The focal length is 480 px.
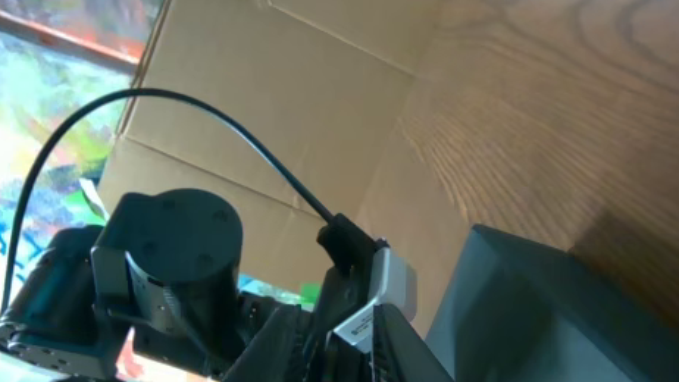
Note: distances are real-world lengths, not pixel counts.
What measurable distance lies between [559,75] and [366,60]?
565 millimetres

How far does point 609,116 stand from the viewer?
37.5 cm

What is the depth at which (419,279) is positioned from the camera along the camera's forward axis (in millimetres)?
648

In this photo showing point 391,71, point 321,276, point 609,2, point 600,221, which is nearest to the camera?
point 600,221

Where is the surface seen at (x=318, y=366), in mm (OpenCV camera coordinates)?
(-12, 96, 266)

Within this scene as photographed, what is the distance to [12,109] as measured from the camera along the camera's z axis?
1.025m

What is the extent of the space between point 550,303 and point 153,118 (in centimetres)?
94.0

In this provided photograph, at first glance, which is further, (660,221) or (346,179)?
(346,179)

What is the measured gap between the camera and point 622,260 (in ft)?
1.058

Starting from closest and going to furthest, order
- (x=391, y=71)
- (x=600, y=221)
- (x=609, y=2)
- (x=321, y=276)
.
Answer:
(x=600, y=221) < (x=609, y=2) < (x=391, y=71) < (x=321, y=276)

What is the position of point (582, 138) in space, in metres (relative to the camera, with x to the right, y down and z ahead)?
(0.205, -0.044, 0.400)

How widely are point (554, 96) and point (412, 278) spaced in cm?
28.8

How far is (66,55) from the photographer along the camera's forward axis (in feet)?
3.230

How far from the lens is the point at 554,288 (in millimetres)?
275

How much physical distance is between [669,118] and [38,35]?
110.7 cm

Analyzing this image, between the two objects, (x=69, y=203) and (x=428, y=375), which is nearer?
(x=428, y=375)

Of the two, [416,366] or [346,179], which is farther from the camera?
[346,179]

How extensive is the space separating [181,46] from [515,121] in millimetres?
711

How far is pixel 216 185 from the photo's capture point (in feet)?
3.527

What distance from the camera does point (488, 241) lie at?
0.341 meters

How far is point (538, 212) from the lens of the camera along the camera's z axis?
0.431 meters

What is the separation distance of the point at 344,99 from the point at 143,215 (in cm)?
80.4

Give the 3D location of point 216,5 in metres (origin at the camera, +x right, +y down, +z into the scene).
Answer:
(-0.245, -0.371, 0.930)
